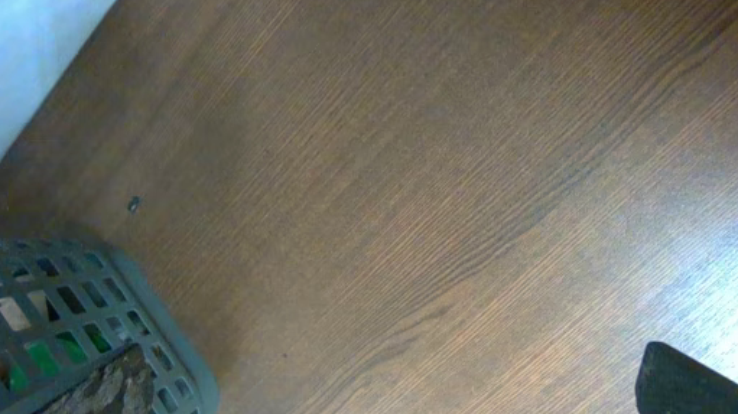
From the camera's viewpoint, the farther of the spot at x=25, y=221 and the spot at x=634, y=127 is the spot at x=25, y=221.
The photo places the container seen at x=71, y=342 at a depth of 0.364 metres.
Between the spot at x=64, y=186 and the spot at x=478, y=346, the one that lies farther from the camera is the spot at x=64, y=186.
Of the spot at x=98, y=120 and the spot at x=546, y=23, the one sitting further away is the spot at x=98, y=120.
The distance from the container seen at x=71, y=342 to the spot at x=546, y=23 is 0.436 metres.
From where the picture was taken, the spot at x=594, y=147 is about 0.350 metres away.
